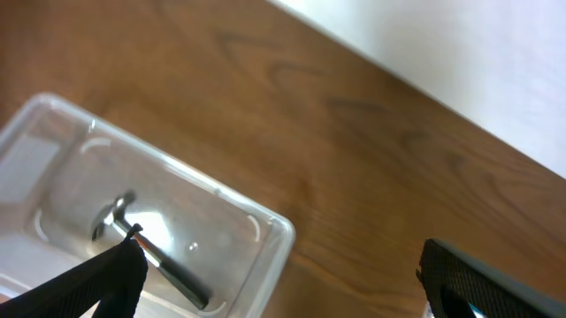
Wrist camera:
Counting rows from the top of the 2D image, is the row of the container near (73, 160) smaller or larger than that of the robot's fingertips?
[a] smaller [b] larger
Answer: [a]
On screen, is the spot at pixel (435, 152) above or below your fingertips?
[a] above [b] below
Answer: [a]
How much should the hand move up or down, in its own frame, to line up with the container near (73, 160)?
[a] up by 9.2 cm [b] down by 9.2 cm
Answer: [b]
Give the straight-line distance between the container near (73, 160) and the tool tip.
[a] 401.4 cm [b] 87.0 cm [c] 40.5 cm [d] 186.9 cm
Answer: [c]
